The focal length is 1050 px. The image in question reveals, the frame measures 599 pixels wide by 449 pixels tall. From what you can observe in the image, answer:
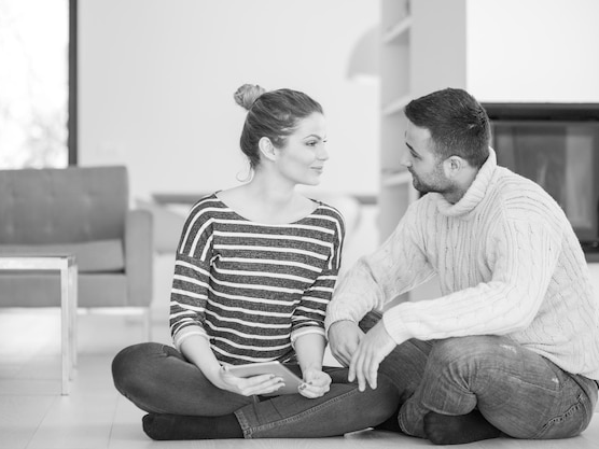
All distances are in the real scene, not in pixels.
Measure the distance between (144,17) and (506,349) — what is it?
223 inches

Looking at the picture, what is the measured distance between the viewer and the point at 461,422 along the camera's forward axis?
7.49 ft

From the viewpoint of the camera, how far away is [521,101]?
386cm

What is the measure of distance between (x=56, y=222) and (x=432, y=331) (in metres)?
3.34

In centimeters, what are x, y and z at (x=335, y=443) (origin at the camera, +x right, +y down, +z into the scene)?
(8, 48, 232)

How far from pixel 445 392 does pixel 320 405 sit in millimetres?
299

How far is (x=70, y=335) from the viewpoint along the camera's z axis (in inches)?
138

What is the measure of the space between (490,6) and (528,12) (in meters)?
0.14

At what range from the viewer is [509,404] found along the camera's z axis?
222cm

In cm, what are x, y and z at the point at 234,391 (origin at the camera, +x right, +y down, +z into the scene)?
(-14, 35, 218)

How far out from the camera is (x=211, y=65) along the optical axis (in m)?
7.44

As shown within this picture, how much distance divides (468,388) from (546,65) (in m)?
2.01

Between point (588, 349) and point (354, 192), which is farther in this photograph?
point (354, 192)

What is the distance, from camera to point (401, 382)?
2.44 meters

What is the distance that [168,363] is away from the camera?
7.57 ft

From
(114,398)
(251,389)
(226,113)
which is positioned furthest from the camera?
(226,113)

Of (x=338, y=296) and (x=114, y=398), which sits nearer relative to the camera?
(x=338, y=296)

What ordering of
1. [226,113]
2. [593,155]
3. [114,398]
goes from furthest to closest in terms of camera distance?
[226,113], [593,155], [114,398]

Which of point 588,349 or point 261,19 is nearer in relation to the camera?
point 588,349

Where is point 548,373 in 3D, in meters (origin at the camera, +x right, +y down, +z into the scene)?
(0.54, 0.32, 2.25)

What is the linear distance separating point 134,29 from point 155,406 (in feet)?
17.8

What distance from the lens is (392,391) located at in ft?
7.88

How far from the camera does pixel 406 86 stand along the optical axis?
5392mm
